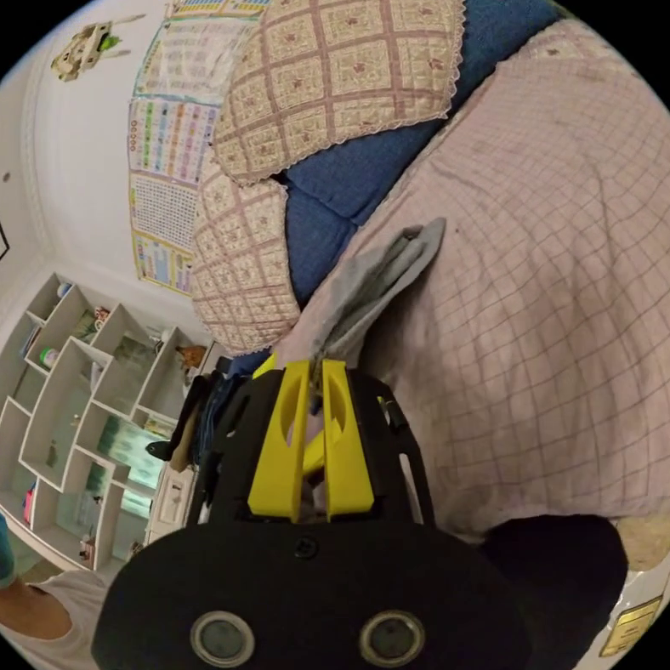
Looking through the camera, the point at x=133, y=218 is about 1270 millimeters away.
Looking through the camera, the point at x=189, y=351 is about 1998 millimeters away.
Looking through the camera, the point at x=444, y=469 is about 184 millimeters away.
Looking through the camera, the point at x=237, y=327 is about 1251 millimeters away.
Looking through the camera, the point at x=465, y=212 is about 292 millimeters away.
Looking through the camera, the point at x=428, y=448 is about 210 millimeters away.
